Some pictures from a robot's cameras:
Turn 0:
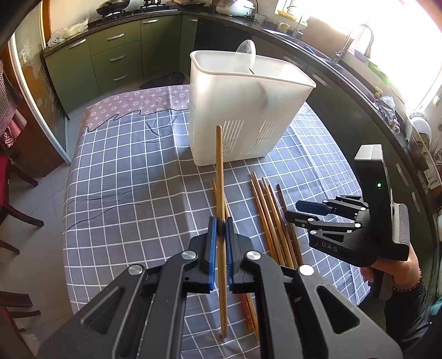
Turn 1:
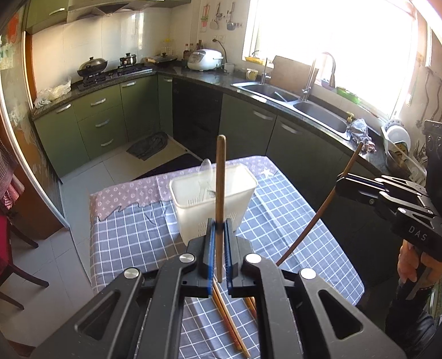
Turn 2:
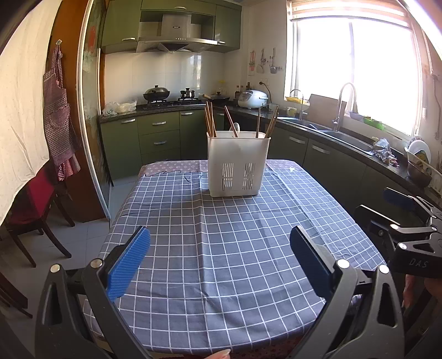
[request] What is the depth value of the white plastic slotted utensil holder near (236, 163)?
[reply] 15.5 inches
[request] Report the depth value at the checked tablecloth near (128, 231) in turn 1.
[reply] 14.5 inches
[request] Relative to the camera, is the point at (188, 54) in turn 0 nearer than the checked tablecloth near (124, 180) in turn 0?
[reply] no
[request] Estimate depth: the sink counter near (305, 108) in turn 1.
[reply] 41.3 inches
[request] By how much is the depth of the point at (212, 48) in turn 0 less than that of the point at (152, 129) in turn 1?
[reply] 32.1 inches
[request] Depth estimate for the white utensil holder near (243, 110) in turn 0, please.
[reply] 6.8 inches
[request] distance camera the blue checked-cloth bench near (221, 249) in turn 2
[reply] 11.7 inches
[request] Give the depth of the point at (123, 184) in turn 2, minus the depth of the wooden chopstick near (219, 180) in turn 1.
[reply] 64.8 inches
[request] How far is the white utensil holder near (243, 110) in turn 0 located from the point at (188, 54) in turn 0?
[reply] 64.0 inches
